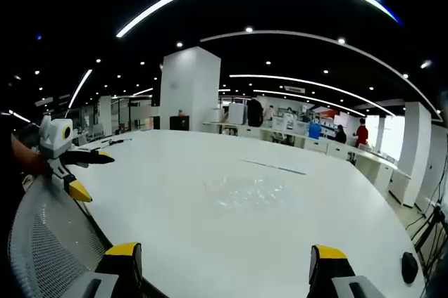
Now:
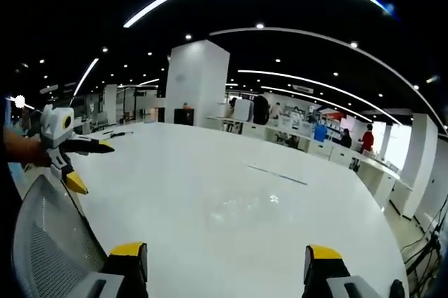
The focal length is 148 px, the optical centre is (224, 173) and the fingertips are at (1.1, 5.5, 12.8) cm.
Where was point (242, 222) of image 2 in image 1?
[245, 213]
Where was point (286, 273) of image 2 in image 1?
[290, 258]
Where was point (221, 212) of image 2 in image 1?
[222, 206]
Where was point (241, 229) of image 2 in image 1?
[245, 219]
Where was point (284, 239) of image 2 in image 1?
[288, 226]
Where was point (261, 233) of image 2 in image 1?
[265, 222]
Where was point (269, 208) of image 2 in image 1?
[270, 200]
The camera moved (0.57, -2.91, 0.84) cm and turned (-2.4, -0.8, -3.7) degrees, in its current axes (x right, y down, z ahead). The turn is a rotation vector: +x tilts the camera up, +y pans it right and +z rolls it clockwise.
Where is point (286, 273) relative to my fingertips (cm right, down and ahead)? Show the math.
Match in image 1: (290, 258)
Lens distortion: too large to triangulate
Estimated depth ~ 20.0 cm
Right of the camera ~ 10.7 cm
Down from the camera ~ 17.3 cm
Offset = (right, down, depth) - fingertips = (10.7, 17.3, 20.0) - (1.1, 5.5, 12.8) = (9.6, 11.8, 7.2) cm
Is that point where the fingertips would close? no
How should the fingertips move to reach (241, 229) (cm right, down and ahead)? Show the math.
Match in image 1: (245, 219)
Lens distortion: too large to triangulate
Estimated depth ~ 29.5 cm
Right of the camera ~ 3.6 cm
Down from the camera ~ 11.7 cm
Offset = (right, down, depth) - fingertips = (3.6, 11.7, 29.5) - (1.1, 5.5, 12.8) = (2.5, 6.2, 16.7) cm
Is that point where the fingertips would close? no
